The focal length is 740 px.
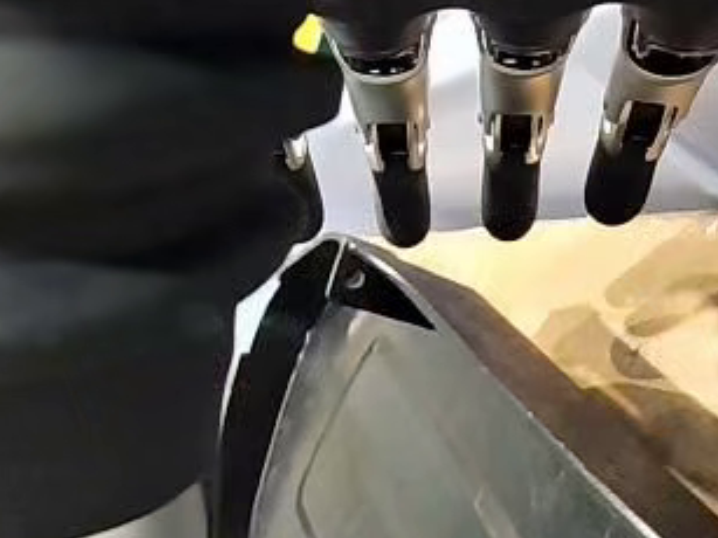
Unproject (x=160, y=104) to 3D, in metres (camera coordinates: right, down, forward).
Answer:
(-0.012, -0.010, 0.052)

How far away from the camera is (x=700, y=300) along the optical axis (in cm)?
17.1

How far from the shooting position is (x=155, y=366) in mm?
59

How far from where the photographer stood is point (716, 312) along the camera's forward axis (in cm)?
16.6

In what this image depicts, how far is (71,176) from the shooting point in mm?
50

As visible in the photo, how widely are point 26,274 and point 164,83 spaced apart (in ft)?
0.051

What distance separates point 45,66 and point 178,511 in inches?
1.51

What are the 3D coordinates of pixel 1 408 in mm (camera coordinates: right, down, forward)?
(-25, 10, 56)

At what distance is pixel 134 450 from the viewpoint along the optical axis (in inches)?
2.42

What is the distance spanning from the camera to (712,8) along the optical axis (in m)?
0.086

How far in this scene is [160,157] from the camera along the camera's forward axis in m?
0.053

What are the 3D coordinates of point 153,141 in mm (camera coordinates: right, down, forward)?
(-13, -8, 52)

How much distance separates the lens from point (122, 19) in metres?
0.050

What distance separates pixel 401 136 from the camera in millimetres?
154
